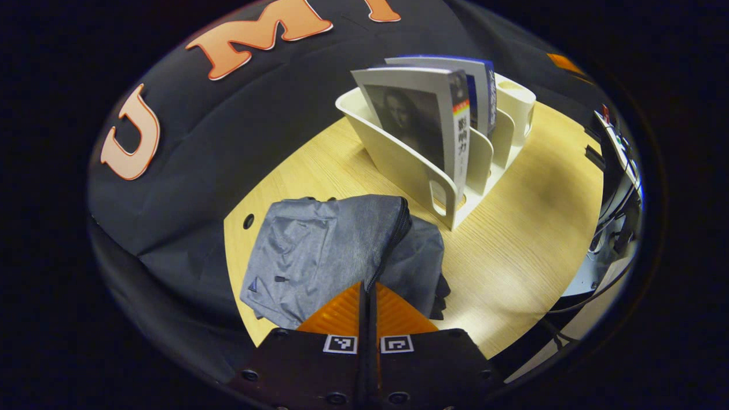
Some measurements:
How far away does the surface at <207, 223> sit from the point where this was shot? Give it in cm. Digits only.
51.5
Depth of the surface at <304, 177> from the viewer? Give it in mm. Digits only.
500
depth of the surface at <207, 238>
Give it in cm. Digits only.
54.2
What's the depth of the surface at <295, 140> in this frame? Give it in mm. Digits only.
565
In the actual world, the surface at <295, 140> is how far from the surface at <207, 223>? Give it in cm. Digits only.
49.3
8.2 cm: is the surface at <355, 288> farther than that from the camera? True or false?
true
